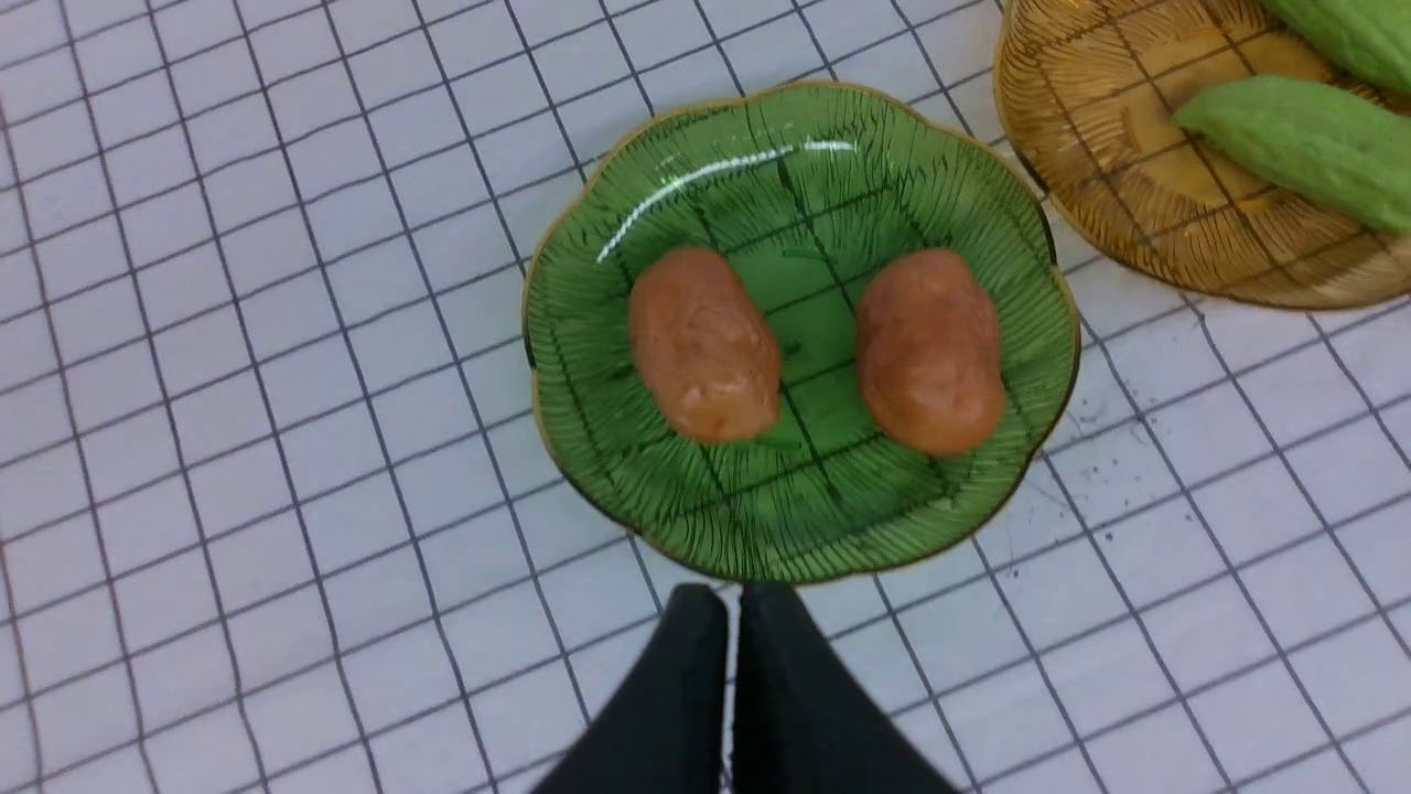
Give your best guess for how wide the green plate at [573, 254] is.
24.3cm
